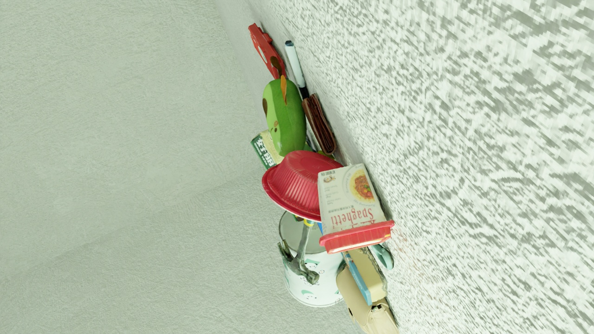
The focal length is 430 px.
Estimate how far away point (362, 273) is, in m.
0.975
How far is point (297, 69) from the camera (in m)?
0.841
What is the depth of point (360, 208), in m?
0.630
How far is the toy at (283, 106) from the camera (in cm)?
94.1
